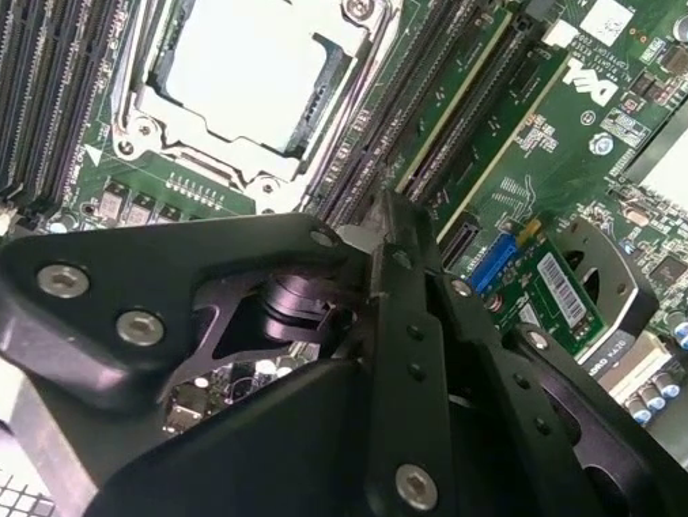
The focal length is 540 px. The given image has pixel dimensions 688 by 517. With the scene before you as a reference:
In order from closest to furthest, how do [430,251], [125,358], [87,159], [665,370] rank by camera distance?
[125,358] < [430,251] < [87,159] < [665,370]

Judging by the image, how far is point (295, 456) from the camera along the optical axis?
69 millimetres

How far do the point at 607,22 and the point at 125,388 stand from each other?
0.176 m

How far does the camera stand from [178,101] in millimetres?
180

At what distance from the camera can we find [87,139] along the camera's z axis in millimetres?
193

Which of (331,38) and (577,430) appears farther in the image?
(331,38)

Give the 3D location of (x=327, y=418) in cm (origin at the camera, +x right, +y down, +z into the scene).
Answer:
(-0.2, 2.3, 7.7)

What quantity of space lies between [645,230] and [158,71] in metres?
0.188

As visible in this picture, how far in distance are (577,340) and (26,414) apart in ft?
0.438

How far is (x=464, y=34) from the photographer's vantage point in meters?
0.169

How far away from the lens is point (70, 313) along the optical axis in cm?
6.9

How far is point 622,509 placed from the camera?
0.311 ft

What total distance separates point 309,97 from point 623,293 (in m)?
0.113

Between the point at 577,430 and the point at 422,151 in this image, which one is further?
the point at 422,151

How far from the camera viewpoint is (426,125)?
0.584ft

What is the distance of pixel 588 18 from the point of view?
167mm

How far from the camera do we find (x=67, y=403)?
0.225 feet

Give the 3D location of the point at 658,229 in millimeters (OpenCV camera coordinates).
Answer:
(123, -11, 206)

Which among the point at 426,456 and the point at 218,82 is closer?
the point at 426,456

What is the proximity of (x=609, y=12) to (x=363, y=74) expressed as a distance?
0.264 ft

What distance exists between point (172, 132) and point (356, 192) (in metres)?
0.068

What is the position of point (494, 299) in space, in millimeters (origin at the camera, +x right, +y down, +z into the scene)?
(56, 15, 199)

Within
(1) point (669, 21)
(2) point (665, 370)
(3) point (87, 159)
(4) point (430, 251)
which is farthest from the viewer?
(2) point (665, 370)
